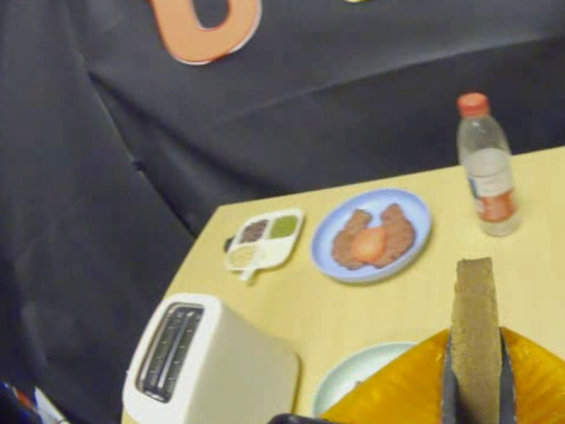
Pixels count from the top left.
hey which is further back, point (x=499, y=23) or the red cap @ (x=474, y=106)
point (x=499, y=23)
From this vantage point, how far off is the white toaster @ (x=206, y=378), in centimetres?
35 centimetres
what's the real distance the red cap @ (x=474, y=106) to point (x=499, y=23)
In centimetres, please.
35 centimetres
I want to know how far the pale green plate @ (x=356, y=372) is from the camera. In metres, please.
0.42 metres
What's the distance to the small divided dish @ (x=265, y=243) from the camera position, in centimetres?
73 centimetres
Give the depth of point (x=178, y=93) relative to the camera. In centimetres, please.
90 centimetres
